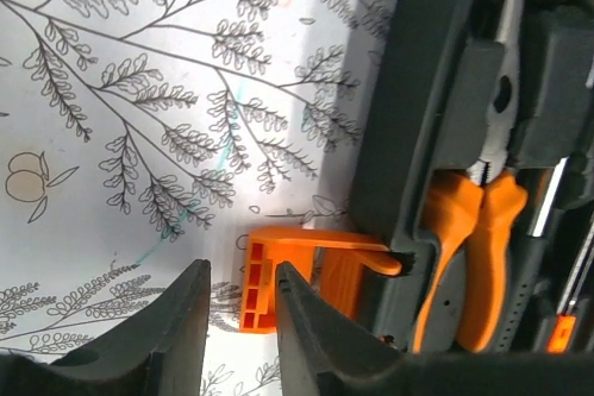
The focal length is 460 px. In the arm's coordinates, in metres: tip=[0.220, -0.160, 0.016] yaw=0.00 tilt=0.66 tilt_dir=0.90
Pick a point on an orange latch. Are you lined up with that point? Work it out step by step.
Orange latch: pixel (270, 246)
Spot straight below the gripper: (230, 260)
Offset right in the picture ~ 0.010 m
Offset up in the picture ~ 0.007 m
Picture right, in the arm's axes = (cos(yaw), sin(yaw)) = (cos(0.00), sin(0.00)) = (1.000, 0.000)
Picture up, in the arm's axes = (-sin(yaw), cos(yaw)) = (0.000, 1.000)
Move = offset right * picture right + offset up * picture up = 0.010 * (1.000, 0.000) + 0.007 * (0.000, 1.000) = (0.010, 0.007) m
Goal = tip + move = (0.220, -0.160) + (0.010, 0.007) = (0.230, -0.153) m
Distance to move = sqrt(0.010**2 + 0.007**2) = 0.012 m
Lined up (within 0.02 m)? 0.012 < 0.02, so yes
